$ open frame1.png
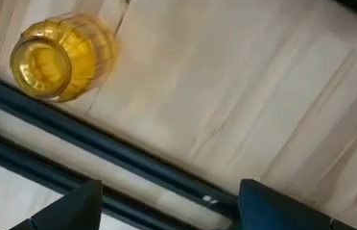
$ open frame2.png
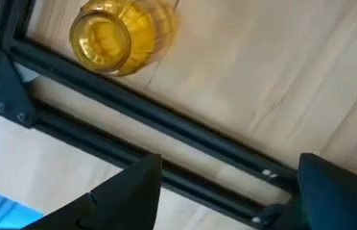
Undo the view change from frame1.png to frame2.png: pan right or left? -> right
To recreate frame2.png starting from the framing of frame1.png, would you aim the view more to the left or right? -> left
